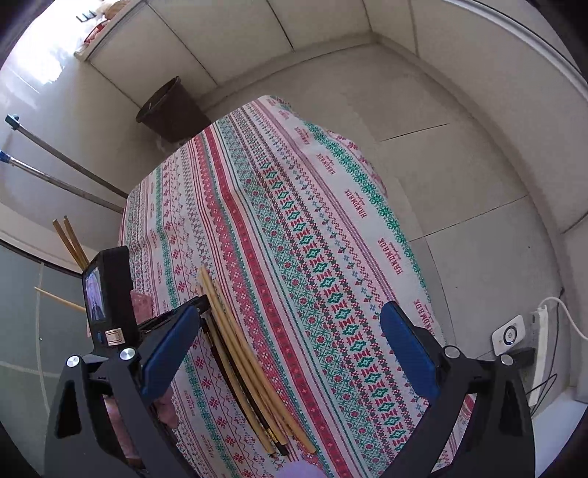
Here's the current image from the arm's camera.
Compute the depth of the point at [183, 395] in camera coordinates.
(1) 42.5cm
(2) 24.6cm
2
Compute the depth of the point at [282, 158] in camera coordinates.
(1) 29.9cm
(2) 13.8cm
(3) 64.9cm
1
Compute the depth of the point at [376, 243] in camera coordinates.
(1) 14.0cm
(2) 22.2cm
2
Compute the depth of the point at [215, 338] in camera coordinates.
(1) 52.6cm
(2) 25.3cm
2
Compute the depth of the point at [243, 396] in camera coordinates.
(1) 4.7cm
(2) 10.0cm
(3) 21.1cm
3
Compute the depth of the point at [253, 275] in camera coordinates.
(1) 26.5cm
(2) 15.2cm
1
